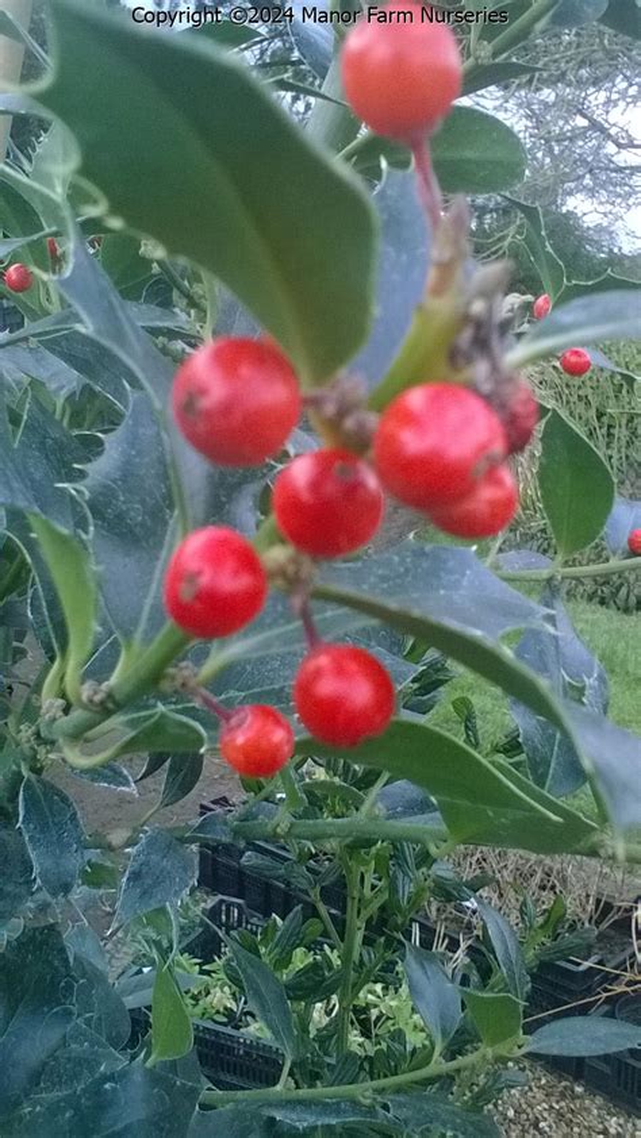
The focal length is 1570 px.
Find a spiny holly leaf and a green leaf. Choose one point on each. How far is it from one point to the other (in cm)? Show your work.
Spiny holly leaf: pixel (70, 595), depth ≈ 13.2 cm
Green leaf: pixel (469, 788), depth ≈ 13.6 cm
Gap in the image plane ≈ 3.8 cm
Depth gap = 13.6 - 13.2 = 0.4 cm
Distance = √(gap in the image plane² + depth gap²) = √(3.8² + 0.4²) = 3.8 cm
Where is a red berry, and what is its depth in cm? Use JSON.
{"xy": [437, 443], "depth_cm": 9.6}
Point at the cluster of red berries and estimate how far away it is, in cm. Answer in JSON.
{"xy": [323, 519], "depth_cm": 10.4}
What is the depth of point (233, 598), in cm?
10.9
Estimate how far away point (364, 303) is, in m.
0.10
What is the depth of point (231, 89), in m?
0.09
